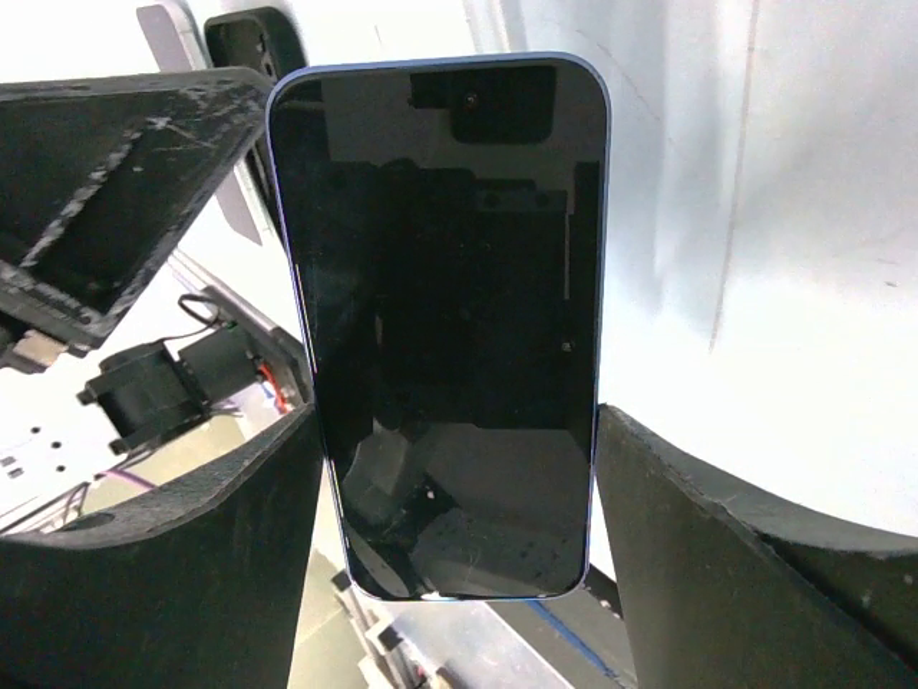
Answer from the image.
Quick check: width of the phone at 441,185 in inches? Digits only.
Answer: 2.8
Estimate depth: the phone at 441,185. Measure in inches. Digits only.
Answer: 4.8
